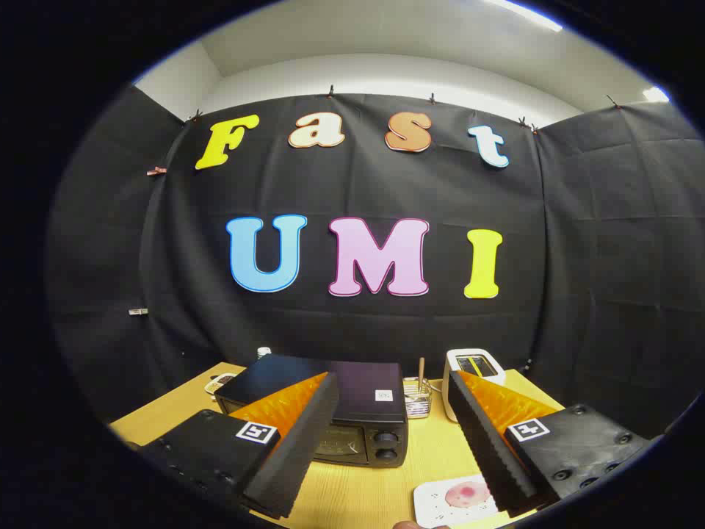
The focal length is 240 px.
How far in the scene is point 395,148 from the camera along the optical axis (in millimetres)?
884

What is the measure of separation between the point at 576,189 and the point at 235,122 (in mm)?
1684

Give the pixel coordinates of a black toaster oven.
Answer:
[352, 411]

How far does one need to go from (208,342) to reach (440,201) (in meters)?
1.167

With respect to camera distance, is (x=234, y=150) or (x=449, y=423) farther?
(x=234, y=150)

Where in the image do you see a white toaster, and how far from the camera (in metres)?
[474,367], 0.459 metres

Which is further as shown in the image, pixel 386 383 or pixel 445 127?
pixel 445 127

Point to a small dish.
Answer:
(219, 383)

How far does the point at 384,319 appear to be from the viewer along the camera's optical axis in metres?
0.834

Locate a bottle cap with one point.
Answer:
(263, 352)

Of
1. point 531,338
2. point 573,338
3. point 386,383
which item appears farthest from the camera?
point 531,338

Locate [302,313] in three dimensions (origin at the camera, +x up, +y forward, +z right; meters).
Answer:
(-0.200, 0.850, -0.185)

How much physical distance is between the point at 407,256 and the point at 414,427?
0.635m

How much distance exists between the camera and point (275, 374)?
424 millimetres

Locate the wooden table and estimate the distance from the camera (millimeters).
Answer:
[427, 448], 340 millimeters

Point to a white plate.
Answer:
[452, 501]

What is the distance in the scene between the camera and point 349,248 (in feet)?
2.799

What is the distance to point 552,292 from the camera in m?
0.793

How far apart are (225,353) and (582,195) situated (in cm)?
174.1

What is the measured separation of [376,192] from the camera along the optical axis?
0.862 meters

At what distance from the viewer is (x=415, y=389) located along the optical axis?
21.46 inches

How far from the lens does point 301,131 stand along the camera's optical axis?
0.890m

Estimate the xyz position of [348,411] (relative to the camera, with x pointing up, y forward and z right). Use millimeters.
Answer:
(-246, 294, -17)
